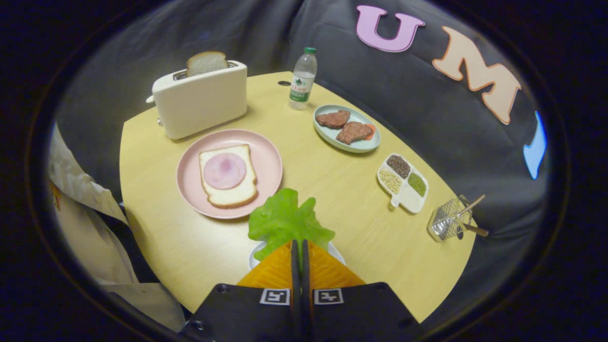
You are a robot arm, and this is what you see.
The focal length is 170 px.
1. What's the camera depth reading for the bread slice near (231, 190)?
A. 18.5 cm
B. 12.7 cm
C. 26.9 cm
C
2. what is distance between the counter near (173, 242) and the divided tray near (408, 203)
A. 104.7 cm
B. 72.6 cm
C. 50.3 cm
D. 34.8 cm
C
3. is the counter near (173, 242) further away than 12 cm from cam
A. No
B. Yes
B
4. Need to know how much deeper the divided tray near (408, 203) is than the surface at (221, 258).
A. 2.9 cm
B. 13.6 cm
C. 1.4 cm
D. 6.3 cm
B
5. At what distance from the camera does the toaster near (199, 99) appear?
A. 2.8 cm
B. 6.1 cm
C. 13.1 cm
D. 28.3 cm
D
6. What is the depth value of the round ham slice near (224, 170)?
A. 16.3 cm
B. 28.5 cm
B
